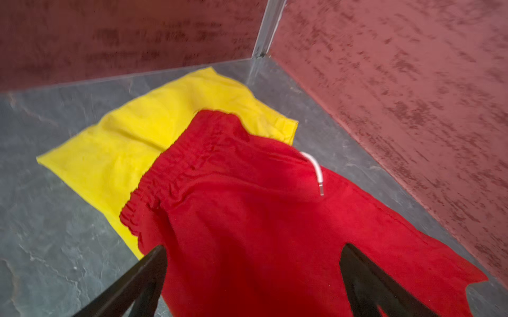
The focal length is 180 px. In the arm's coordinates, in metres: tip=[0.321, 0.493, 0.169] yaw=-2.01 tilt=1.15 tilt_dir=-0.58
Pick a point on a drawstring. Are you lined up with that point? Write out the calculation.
Drawstring: at (318, 171)
Where the gripper would land, going straight down: (217, 276)
Error right in the image ≈ 0.129 m
Error up in the image ≈ 0.119 m
Image right, in the arm's axes = (cos(yaw), sin(yaw)) = (cos(-2.01), sin(-2.01)) = (-0.425, -0.905)
Image up, in the arm's axes = (-sin(yaw), cos(yaw)) = (0.905, -0.425)
Move = error right × image right + error up × image up = 0.129 × (-0.425, -0.905) + 0.119 × (0.905, -0.425) = (0.053, -0.167) m
Target = tip + move = (0.321, 0.493) + (0.053, -0.167) = (0.374, 0.326) m
Distance to move = √(0.053² + (-0.167)²) = 0.175 m
Lined up (within 0.02 m)? 0.175 ≥ 0.02, so no
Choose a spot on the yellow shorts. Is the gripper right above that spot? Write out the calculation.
Yellow shorts: at (143, 131)
Where the gripper would land, going straight down: (217, 276)
Error right in the image ≈ -0.125 m
Error up in the image ≈ 0.174 m
Image right, in the arm's axes = (cos(yaw), sin(yaw)) = (cos(-2.01), sin(-2.01)) = (-0.425, -0.905)
Image up, in the arm's axes = (-sin(yaw), cos(yaw)) = (0.905, -0.425)
Move = error right × image right + error up × image up = -0.125 × (-0.425, -0.905) + 0.174 × (0.905, -0.425) = (0.211, 0.039) m
Target = tip + move = (0.321, 0.493) + (0.211, 0.039) = (0.532, 0.532) m
Distance to move = √(0.211² + 0.039²) = 0.215 m
Lined up (within 0.02 m)? 0.215 ≥ 0.02, so no
